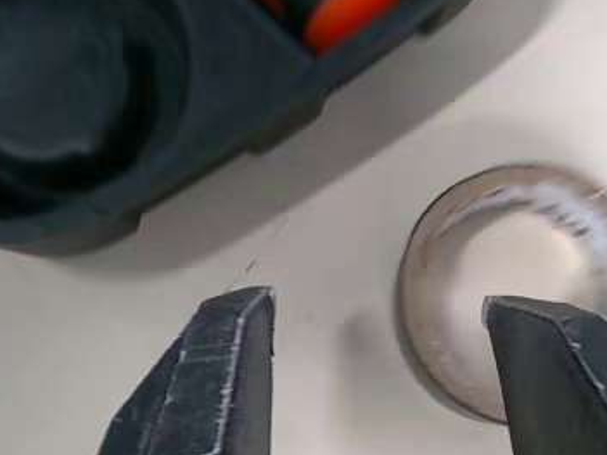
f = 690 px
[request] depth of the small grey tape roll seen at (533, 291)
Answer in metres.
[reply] 0.131
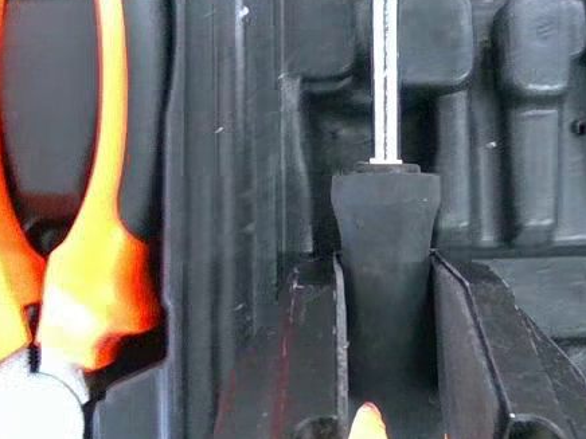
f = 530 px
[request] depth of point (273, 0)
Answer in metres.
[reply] 0.110
